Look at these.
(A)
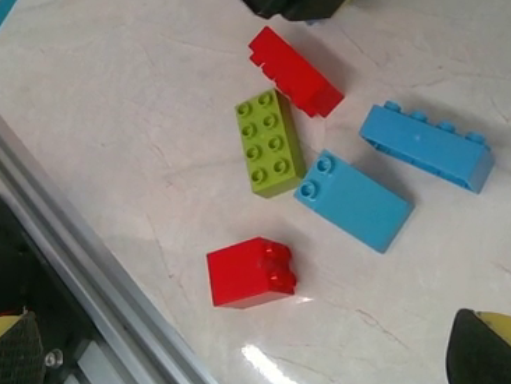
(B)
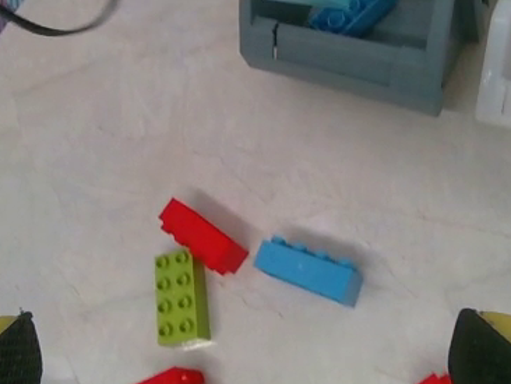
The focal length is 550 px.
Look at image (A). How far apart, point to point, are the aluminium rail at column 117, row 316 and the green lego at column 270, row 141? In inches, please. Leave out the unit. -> 6.9
